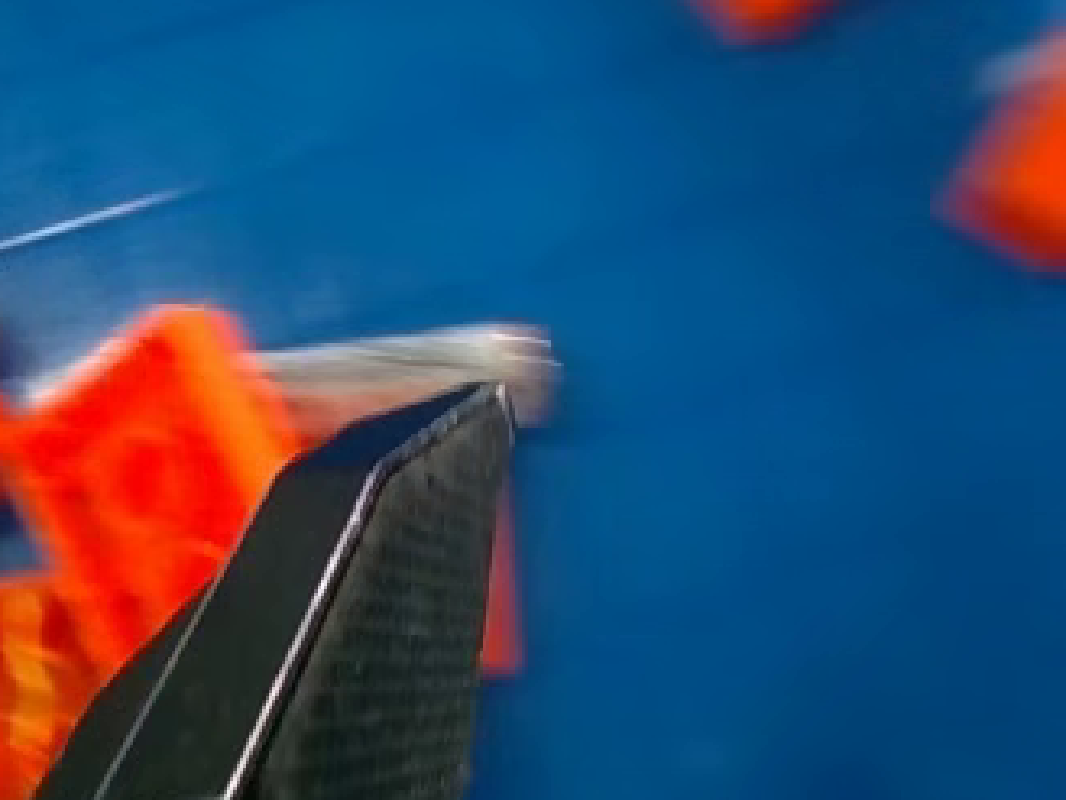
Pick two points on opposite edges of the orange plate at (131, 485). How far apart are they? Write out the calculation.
Actual size ≈ 3.0 cm
Edges: (55, 559), (251, 371)
Size in pixels = sqrt((251 - 55)^2 + (559 - 371)^2) = 272 px
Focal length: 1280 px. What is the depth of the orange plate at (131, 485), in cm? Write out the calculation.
Depth = focal length * actual size / size in pixels = 1280 * 3.0 / 272 = 14.1 cm
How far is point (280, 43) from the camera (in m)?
0.185
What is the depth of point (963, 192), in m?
0.187
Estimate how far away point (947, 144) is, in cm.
18.9
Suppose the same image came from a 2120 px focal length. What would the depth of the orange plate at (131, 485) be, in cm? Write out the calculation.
Depth = focal length * actual size / size in pixels = 2120 * 3.0 / 272 = 23.4 cm
